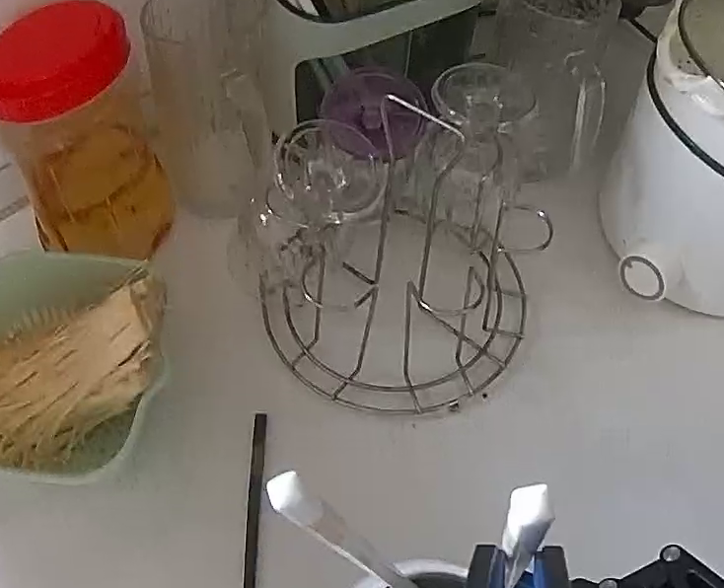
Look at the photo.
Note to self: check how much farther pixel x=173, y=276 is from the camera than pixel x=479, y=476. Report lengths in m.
0.075 metres
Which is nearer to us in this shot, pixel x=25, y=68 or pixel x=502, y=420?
Pixel x=25, y=68
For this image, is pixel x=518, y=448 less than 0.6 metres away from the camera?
Yes
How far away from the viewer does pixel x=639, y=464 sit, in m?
0.423 metres
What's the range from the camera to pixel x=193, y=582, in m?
0.380 metres
